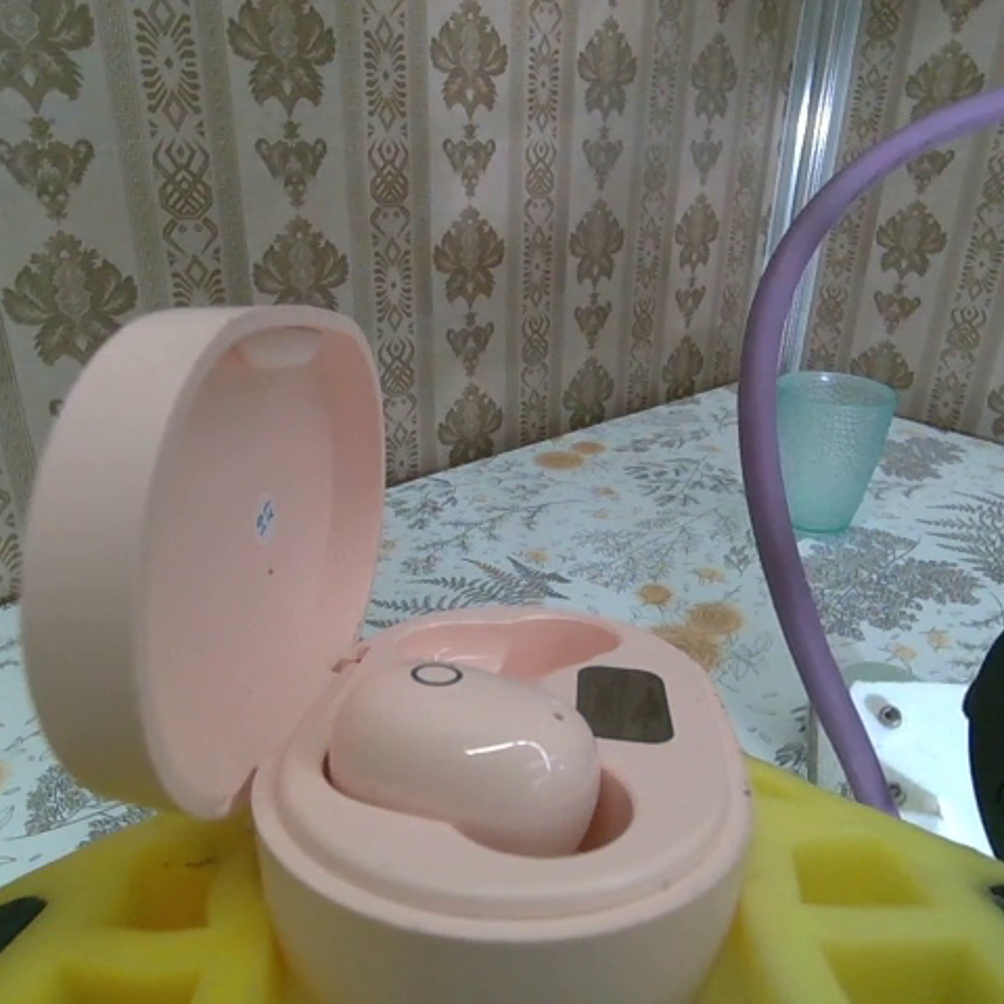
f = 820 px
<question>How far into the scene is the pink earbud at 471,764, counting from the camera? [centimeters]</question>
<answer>Maybe 5.7 centimeters.</answer>
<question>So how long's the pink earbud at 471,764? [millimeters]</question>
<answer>around 20 millimeters</answer>
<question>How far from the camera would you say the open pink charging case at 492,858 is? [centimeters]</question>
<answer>Estimated at 5.1 centimeters.</answer>
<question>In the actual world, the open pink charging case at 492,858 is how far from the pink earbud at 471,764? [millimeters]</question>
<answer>About 7 millimeters apart.</answer>
